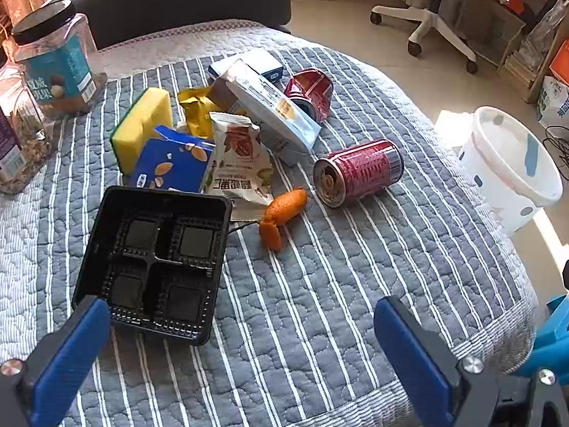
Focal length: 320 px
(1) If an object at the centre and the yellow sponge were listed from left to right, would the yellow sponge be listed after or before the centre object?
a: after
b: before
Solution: b
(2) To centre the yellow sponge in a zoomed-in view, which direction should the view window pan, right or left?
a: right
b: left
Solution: b
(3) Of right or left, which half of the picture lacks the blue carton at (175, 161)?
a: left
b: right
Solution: b
